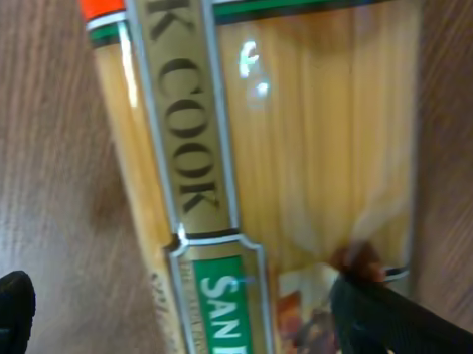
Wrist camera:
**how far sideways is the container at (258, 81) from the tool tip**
Right by 16 millimeters

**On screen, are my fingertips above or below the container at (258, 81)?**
Below

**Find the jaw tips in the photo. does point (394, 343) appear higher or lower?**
Lower

